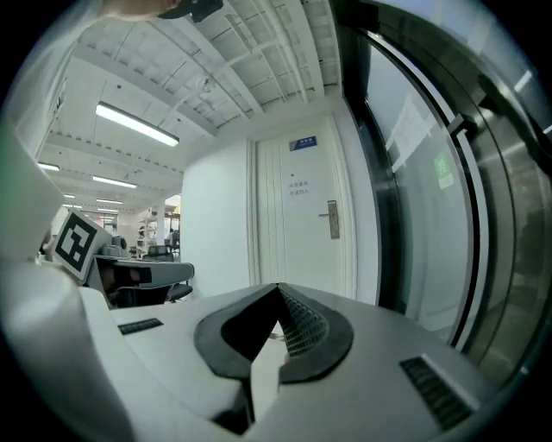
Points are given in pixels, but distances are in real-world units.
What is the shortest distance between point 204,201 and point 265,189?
959mm

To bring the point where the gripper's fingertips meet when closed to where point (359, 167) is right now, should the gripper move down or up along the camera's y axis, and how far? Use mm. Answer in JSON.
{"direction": "up", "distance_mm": 501}

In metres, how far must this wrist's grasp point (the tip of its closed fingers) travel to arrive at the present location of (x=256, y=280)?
1.346

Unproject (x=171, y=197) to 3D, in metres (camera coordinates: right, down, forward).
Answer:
(-2.923, -0.617, 3.014)

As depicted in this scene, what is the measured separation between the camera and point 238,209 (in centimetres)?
144.1

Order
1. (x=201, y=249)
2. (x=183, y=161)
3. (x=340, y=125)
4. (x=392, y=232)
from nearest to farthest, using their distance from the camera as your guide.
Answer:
(x=392, y=232) < (x=340, y=125) < (x=201, y=249) < (x=183, y=161)

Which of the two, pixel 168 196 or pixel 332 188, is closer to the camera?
pixel 332 188

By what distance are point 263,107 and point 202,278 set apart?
2.541 m

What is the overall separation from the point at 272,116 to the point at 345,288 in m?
2.001

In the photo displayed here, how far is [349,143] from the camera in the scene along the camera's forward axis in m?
1.020

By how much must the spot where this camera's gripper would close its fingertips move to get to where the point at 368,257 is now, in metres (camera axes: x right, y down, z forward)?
(0.750, 0.256, 0.805)

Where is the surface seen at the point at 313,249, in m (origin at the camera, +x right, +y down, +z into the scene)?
(0.326, 0.264, 1.129)

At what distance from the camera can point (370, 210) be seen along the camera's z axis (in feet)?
3.065

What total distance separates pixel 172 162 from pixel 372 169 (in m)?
3.775

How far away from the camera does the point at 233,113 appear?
157.7 centimetres

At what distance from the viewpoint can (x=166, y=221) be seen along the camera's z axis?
3.003 m

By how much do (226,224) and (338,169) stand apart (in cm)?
133.0

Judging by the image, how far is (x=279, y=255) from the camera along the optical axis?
1.254 meters

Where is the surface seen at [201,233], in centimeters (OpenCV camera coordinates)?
(-106.8, 19.7, 169.3)

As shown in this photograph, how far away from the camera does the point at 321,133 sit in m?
1.157

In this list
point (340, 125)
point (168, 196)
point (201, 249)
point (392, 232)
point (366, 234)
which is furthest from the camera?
point (168, 196)

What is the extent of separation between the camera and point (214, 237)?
1.575 metres

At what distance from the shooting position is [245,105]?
4.690 feet

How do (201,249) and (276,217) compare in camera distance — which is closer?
(276,217)

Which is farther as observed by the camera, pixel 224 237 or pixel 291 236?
pixel 224 237

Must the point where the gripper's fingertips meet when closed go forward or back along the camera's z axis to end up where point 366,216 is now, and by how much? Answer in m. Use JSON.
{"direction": "forward", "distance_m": 0.838}

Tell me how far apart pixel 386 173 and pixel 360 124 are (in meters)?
0.541
